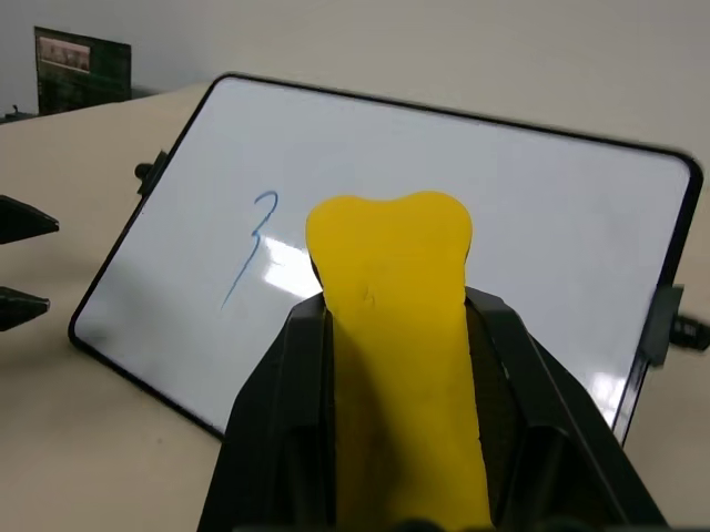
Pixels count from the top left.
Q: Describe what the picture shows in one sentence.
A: A black gripper holding a yellow object is over a black-framed whiteboard with a blue pen mark on it, resting on a beige surface.
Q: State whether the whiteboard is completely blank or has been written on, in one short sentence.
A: It has a small blue mark written on it and is otherwise mostly blank.
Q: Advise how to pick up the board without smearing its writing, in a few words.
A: Grip it by the frame edges.
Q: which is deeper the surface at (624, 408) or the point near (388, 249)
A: the surface at (624, 408)
